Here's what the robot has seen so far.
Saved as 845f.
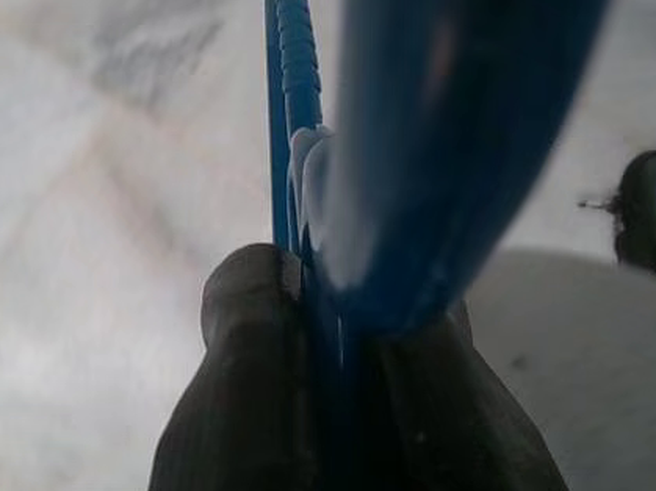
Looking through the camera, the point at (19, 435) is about 26.1 inches away.
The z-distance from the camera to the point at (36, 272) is 24.9 inches.
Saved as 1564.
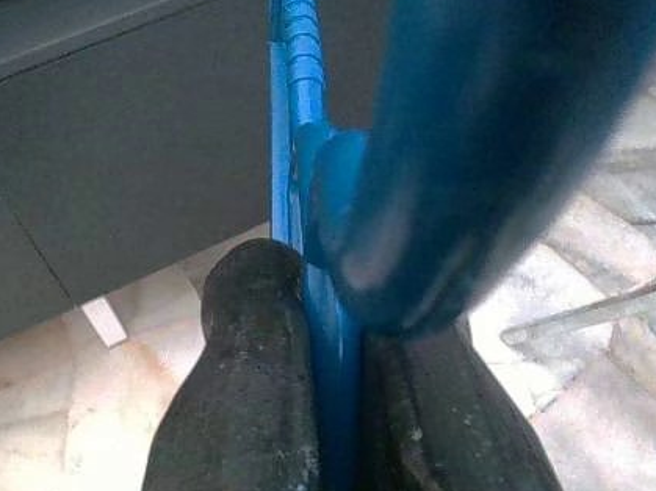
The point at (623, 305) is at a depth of 29.2 inches.
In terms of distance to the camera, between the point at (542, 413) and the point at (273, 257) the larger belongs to the point at (542, 413).
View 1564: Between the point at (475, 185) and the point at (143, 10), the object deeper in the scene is the point at (143, 10).
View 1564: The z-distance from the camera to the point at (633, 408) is 33.4 inches.
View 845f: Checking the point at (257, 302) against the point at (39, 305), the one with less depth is the point at (257, 302).
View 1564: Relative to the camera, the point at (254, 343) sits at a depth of 2.8 inches.
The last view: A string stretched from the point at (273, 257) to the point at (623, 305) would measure 29.3 inches.
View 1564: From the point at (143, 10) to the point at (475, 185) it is 22.4 inches.
